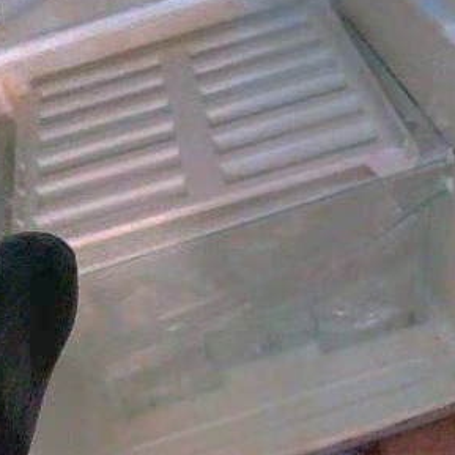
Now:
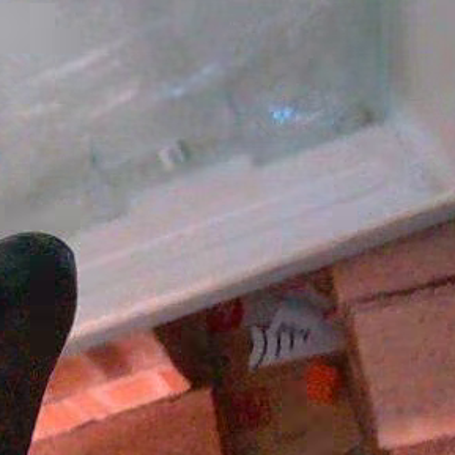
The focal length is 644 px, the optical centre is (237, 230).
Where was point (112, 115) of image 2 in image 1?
[223, 321]
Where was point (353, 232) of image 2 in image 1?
[402, 416]
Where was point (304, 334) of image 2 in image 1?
out of view
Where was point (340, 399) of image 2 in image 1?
out of view
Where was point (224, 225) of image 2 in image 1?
[301, 404]
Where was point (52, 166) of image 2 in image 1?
[172, 353]
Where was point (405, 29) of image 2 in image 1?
[444, 267]
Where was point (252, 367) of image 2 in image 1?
out of view
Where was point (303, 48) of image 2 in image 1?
[367, 276]
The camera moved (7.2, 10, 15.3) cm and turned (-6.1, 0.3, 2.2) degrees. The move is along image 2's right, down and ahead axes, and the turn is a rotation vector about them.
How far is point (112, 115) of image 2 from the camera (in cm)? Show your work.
Match in image 1: (223, 321)
Lens distortion: small
With the camera's turn undone = (223, 321) rotated by (6.1, -0.3, -2.2) degrees = (222, 252)
Disparity in y = 252 - 115 = 137 px
Pixels from centre = 252 - 230 = 22 px
Depth = (focal length * move down - pixels from centre * move ahead) / disparity = (644 * 10 - 22 * 15.3) / 137 = (6440 - 336.6) / 137 = 6103.4 / 137 = 44.6 cm
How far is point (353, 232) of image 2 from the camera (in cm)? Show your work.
Match in image 1: (402, 416)
Lens distortion: small
With the camera's turn undone = (402, 416) rotated by (6.1, -0.3, -2.2) degrees = (400, 337)
Disparity in y = 337 - 232 = 105 px
Pixels from centre = 337 - 230 = 107 px
Depth = (focal length * move down - pixels from centre * move ahead) / disparity = (644 * 10 - 107 * 15.3) / 105 = (6440 - 1637.1) / 105 = 4802.9 / 105 = 45.7 cm
